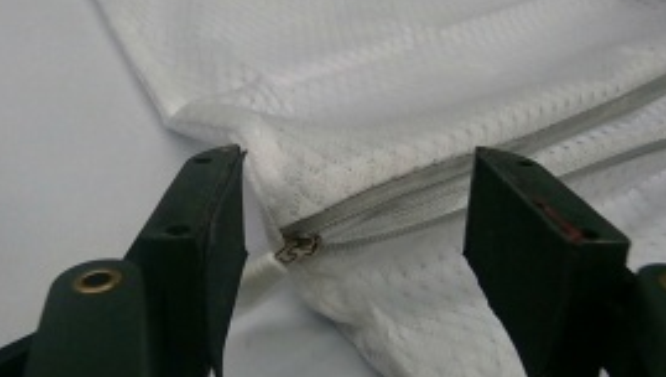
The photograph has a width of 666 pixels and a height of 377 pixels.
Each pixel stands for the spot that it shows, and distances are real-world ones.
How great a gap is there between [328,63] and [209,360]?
0.607 ft

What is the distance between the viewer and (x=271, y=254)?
0.543 feet

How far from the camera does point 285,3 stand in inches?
10.78

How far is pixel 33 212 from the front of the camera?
17.4 centimetres

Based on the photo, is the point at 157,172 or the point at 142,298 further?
the point at 157,172

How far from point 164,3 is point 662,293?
0.851 feet

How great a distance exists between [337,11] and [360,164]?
129mm

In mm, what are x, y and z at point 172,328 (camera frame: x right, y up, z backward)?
(-22, -19, -73)

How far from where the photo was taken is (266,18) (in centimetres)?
26.3

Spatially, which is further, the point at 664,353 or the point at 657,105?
the point at 657,105

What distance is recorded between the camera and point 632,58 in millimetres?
231

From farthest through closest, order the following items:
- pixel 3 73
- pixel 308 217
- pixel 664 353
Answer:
pixel 3 73 > pixel 308 217 > pixel 664 353

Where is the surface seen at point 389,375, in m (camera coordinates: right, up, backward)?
(0.014, -0.048, -0.140)

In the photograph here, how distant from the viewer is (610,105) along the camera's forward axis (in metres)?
0.218

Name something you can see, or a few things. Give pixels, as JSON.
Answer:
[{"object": "white mesh zipper bag", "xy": [471, 26]}]

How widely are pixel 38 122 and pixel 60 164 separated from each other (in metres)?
0.028

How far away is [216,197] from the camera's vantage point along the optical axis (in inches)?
3.32

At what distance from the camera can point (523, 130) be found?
0.664 feet
